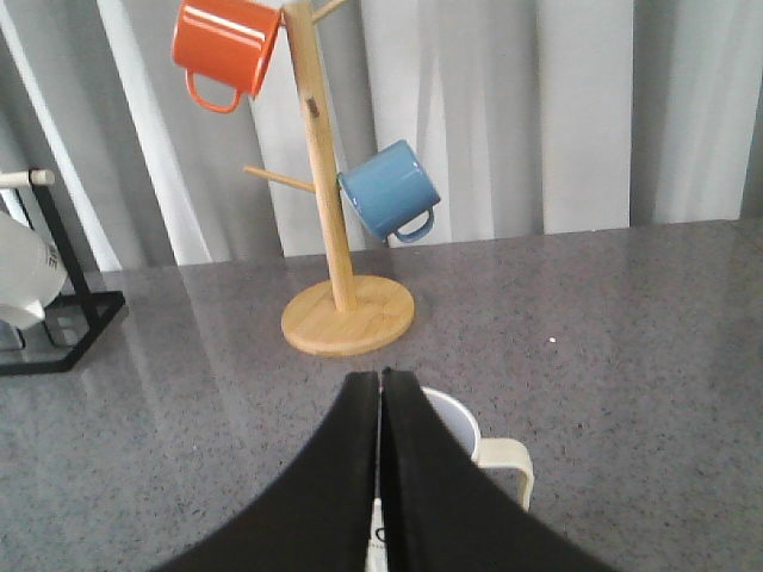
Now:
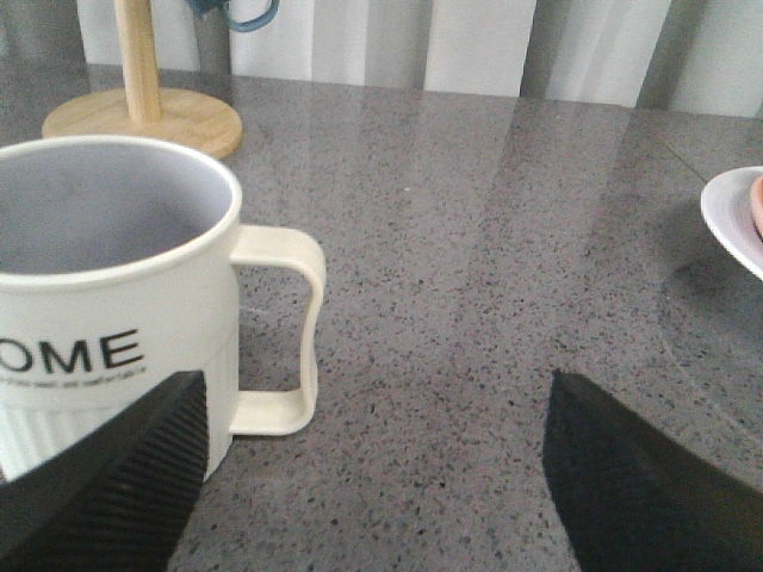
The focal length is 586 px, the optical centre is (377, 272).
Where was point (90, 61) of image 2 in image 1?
[286, 254]
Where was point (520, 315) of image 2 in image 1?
[663, 448]
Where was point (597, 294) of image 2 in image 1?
[724, 423]
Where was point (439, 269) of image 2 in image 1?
[591, 413]
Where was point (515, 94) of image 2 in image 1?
[626, 224]
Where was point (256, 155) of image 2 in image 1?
[429, 324]
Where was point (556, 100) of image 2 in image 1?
[664, 223]
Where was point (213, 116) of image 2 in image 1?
[392, 296]
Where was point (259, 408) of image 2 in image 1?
hidden
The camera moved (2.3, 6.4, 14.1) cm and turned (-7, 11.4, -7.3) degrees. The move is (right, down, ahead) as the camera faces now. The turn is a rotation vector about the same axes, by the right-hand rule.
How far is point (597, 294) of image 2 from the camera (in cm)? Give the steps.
Same point in image 1: (724, 423)
Lens distortion: small
Corrected for the turn = (724, 423) rotated by (7, -11.4, 7.3) degrees = (560, 370)
Parallax in y = 370 - 294 = 76 px
Pixels from centre = 370 - 272 = 98 px
Depth = (focal length * move down - pixels from centre * move ahead) / parallax = (586 * 6.4 - 98 * 14.1) / 76 = (3750.4 - 1381.8) / 76 = 2368.6 / 76 = 31.2 cm
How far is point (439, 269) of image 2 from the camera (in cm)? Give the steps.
Same point in image 1: (591, 413)
Lens distortion: small
Corrected for the turn = (591, 413) rotated by (7, -11.4, 7.3) degrees = (450, 351)
Parallax in y = 351 - 269 = 82 px
Pixels from centre = 351 - 272 = 79 px
Depth = (focal length * move down - pixels from centre * move ahead) / parallax = (586 * 6.4 - 79 * 14.1) / 82 = (3750.4 - 1113.9) / 82 = 2636.5 / 82 = 32.2 cm
